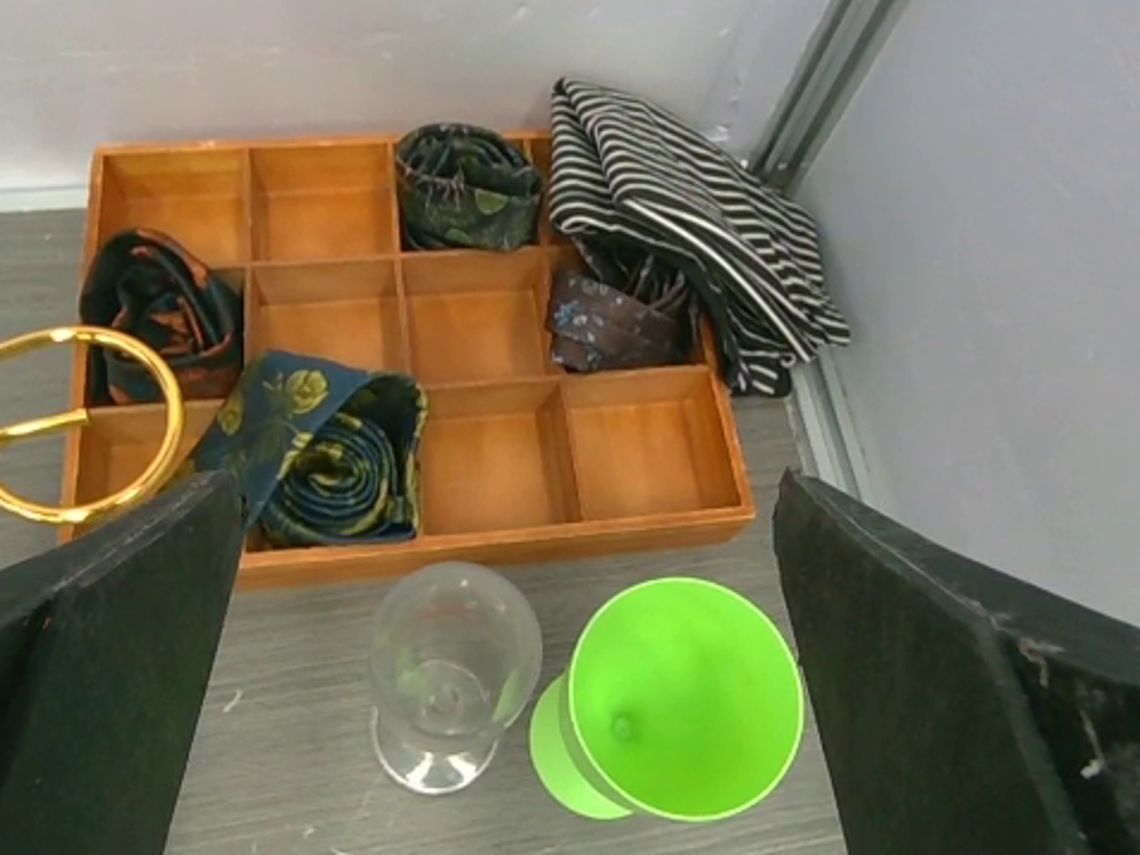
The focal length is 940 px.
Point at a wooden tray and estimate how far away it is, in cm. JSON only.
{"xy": [548, 464], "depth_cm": 53.1}
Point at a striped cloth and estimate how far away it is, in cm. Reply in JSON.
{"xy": [644, 189], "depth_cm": 48.3}
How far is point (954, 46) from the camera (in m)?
0.486
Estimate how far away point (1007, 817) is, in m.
0.079
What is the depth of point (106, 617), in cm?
10.2
